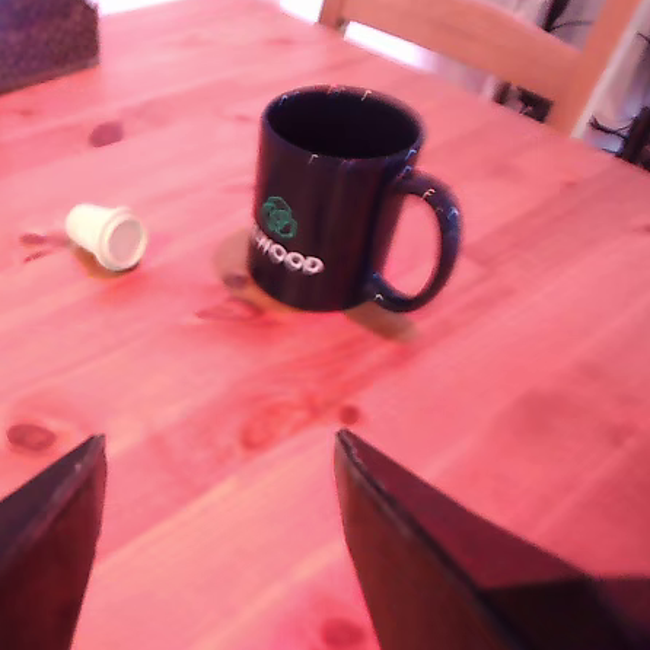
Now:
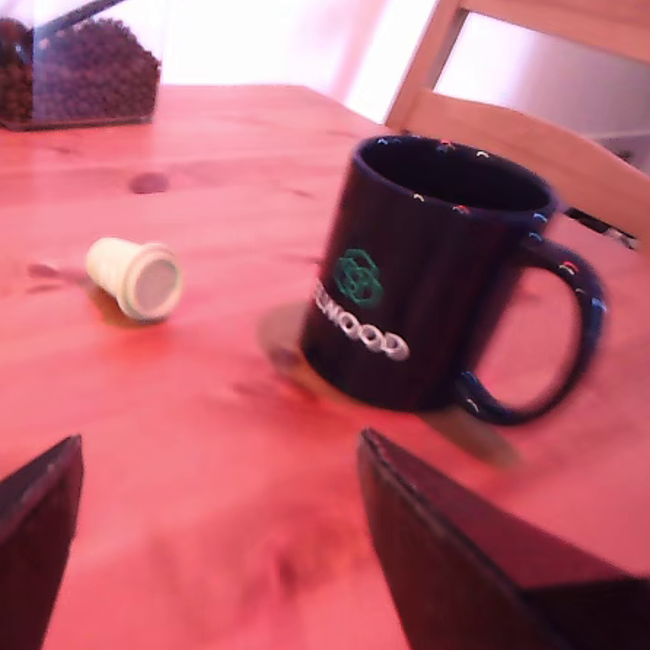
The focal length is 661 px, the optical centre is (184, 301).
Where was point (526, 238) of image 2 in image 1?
[401, 172]
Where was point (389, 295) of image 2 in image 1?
[304, 229]
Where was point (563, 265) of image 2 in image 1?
[427, 192]
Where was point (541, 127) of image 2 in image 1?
[461, 4]
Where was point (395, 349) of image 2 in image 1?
[315, 268]
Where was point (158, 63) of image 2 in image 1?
[95, 5]
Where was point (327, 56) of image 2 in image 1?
out of view
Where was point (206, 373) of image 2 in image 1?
[175, 306]
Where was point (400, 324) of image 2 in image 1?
[317, 249]
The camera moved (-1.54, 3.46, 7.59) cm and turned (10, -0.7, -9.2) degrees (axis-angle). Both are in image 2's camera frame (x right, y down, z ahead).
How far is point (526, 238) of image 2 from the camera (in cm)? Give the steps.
Same point in image 1: (401, 172)
Lens distortion: small
With the camera's turn undone = (401, 172) rotated by (-10, 0.7, 9.2) degrees = (415, 325)
Parallax in x = 415 - 526 = -111 px
Pixels from centre = 415 - 184 = 231 px
Depth = (focal length * move right - pixels from centre * move ahead) / parallax = (661 * (-1.54) - 231 * 7.59) / (-111) = (-1017.94 - 1753.29) / (-111) = -2771.23 / (-111) = 25.0 cm
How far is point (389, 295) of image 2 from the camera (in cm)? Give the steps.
Same point in image 1: (304, 229)
Lens distortion: small
With the camera's turn undone = (304, 229) rotated by (-10, 0.7, 9.2) degrees = (313, 365)
Parallax in x = 313 - 389 = -76 px
Pixels from centre = 313 - 184 = 129 px
Depth = (focal length * move right - pixels from centre * move ahead) / parallax = (661 * (-1.54) - 129 * 7.59) / (-76) = (-1017.94 - 979.11) / (-76) = -1997.05 / (-76) = 26.3 cm
